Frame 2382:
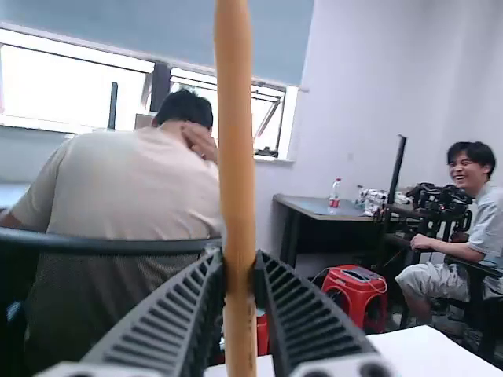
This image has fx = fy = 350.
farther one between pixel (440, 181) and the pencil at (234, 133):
pixel (440, 181)
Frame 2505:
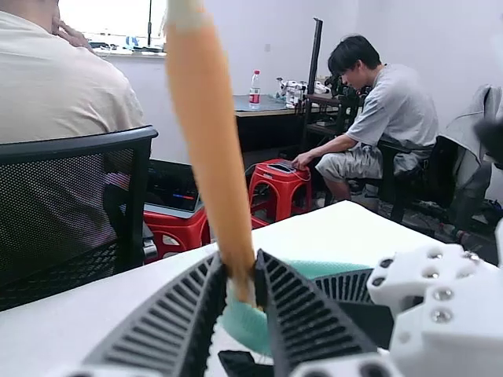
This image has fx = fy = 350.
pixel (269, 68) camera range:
2.74 meters
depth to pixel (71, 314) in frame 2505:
0.42 meters
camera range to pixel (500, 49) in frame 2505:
2.30 meters
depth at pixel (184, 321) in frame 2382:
0.09 meters
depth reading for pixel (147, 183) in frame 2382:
0.75 meters
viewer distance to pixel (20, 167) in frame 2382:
2.03 meters
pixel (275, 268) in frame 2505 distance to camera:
0.12 meters
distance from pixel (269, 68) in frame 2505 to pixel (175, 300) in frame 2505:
2.81 meters
